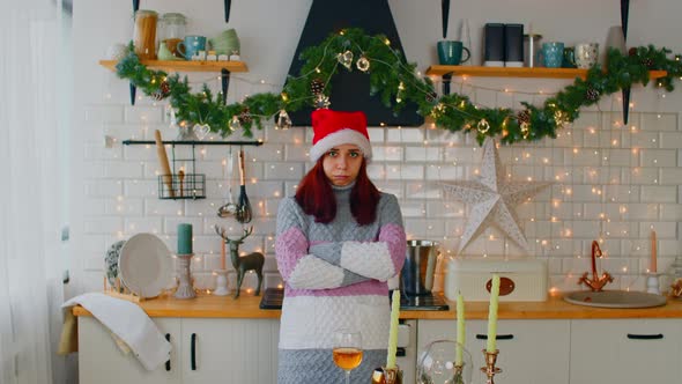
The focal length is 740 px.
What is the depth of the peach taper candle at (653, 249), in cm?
381.1
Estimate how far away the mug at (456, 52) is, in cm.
362.1
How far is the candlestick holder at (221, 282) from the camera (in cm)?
361.9
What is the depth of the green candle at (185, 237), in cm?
349.4
